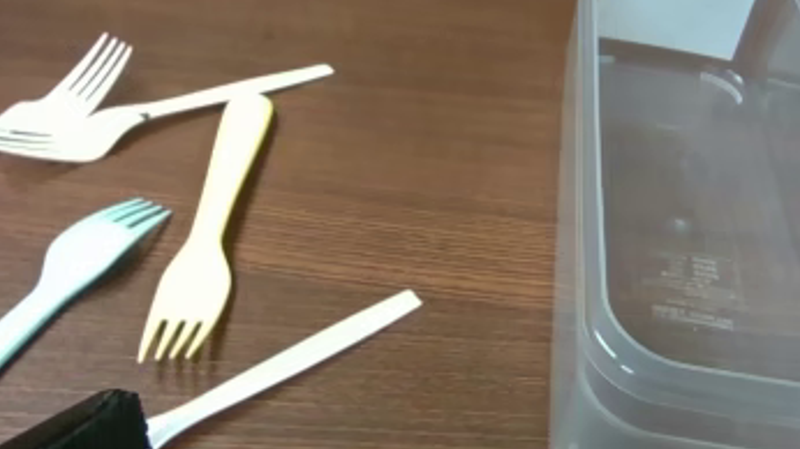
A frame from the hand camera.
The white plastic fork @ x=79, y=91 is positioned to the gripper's left.
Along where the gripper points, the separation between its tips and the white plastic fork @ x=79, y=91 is twenty-six centimetres.
